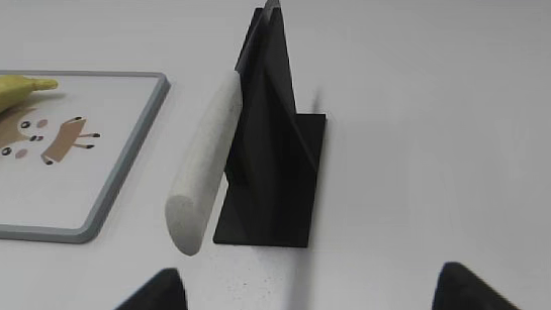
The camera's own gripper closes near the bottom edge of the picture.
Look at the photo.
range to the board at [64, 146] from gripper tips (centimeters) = 43.8
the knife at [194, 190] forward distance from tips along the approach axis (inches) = 4.9
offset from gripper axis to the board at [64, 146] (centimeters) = 23.0 to the left, 7.7 down
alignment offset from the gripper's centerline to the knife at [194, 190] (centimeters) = 5.5 to the left, 2.2 down
